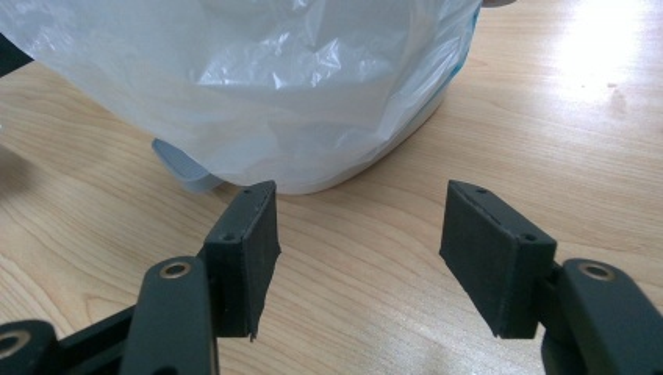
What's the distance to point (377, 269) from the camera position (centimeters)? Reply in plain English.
In camera coordinates, point (377, 269) has a depth of 16.7 cm.
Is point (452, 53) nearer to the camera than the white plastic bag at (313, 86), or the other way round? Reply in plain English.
Depth-wise, of the white plastic bag at (313, 86) and point (452, 53), the nearer is the white plastic bag at (313, 86).
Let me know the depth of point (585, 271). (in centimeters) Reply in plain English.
From where the picture was taken, point (585, 271) is about 6.3 cm away.
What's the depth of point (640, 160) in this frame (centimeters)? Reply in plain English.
Point (640, 160) is at a depth of 18.1 cm.
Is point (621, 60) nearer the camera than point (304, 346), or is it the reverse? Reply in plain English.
From the camera's viewpoint, the closer of point (621, 60) and point (304, 346) is point (304, 346).
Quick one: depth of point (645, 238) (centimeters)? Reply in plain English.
In camera coordinates, point (645, 238) has a depth of 15.3 cm.
